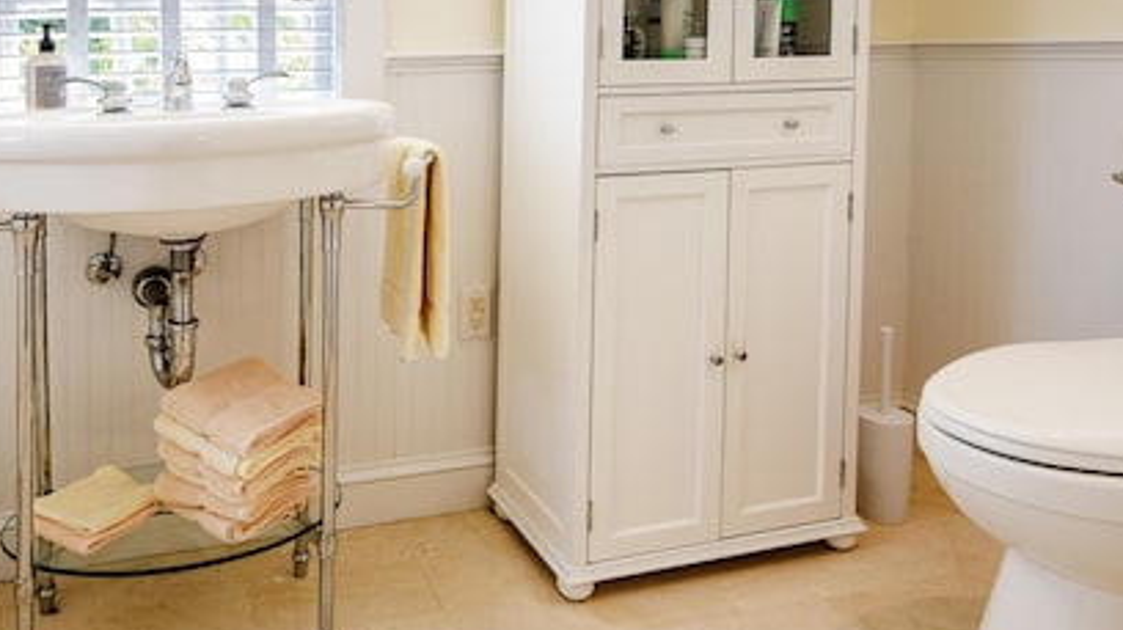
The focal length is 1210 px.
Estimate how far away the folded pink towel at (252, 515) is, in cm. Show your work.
Opposite edges: (156, 493), (315, 492)
True size ~ 25.1 cm
Size in pixels = sqrt((315 - 156)**2 + (493 - 492)**2) = 159 px
Distance from the camera = focal length * true size / size in pixels = 1210 * 25.1 / 159 = 191.0 cm
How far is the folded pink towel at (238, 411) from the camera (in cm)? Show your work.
Opposite edges: (159, 414), (318, 396)
True size ~ 25.6 cm
Size in pixels = sqrt((318 - 159)**2 + (414 - 396)**2) = 160 px
Distance from the camera = focal length * true size / size in pixels = 1210 * 25.6 / 160 = 193.6 cm
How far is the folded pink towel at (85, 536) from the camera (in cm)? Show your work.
Opposite edges: (32, 518), (153, 514)
True size ~ 18.5 cm
Size in pixels = sqrt((153 - 32)**2 + (518 - 514)**2) = 121 px
Distance from the camera = focal length * true size / size in pixels = 1210 * 18.5 / 121 = 185.0 cm
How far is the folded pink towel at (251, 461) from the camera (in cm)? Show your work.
Opposite edges: (154, 428), (320, 429)
True size ~ 26.3 cm
Size in pixels = sqrt((320 - 154)**2 + (429 - 428)**2) = 166 px
Distance from the camera = focal length * true size / size in pixels = 1210 * 26.3 / 166 = 191.7 cm
